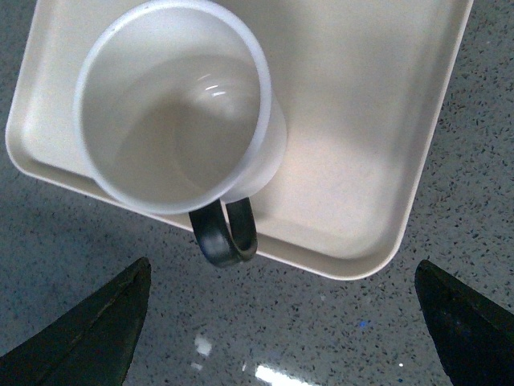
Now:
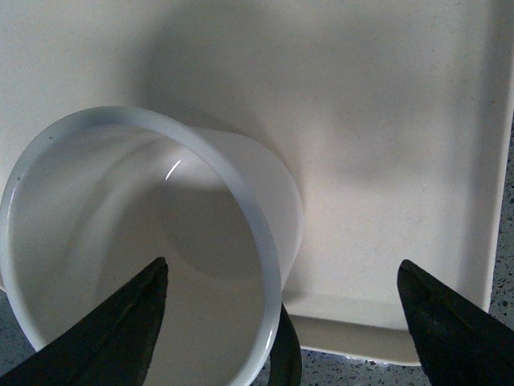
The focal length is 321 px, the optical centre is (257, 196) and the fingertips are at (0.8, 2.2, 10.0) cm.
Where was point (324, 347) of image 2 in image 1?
[275, 255]
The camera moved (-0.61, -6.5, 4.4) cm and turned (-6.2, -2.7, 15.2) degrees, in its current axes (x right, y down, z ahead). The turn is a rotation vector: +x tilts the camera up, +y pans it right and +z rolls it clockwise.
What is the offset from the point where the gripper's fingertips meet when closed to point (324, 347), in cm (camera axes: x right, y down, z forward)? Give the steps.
Match in image 1: (275, 255)
Lens distortion: small
Without the rotation = (275, 255) rotated by (6.2, 2.7, -15.2) degrees = (300, 212)
Shift in y = 212 - 347 = -135 px
Pixels from centre = 212 - 196 = 16 px
Depth = (focal length * move down - pixels from centre * move ahead) / shift = (321 * (-6.5) - 16 * 4.4) / (-135) = (-2086.5 - 70.4) / (-135) = -2156.9 / (-135) = 16.0 cm
Right of the camera = (x - centre x) * depth / focal length = (324 - 257) * 16.0 / 321 = 3.3 cm
Down from the camera = (y - centre y) * depth / focal length = (347 - 196) * 16.0 / 321 = 7.5 cm
From the fingertips = (right, down, depth) - fingertips = (3.3, 7.5, 16.0) - (0.8, 2.2, 10.0) = (2.5, 5.3, 6.0) cm
Is that point where the fingertips would close? no
